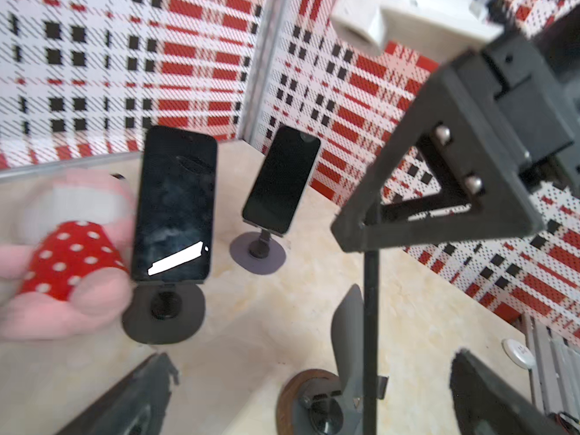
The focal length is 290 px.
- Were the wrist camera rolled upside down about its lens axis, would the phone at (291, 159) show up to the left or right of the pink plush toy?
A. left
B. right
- A.
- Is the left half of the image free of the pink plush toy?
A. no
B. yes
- A.
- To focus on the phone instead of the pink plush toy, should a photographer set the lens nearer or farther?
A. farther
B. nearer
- A.
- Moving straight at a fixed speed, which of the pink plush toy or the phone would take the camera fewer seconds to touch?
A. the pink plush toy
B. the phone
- A.
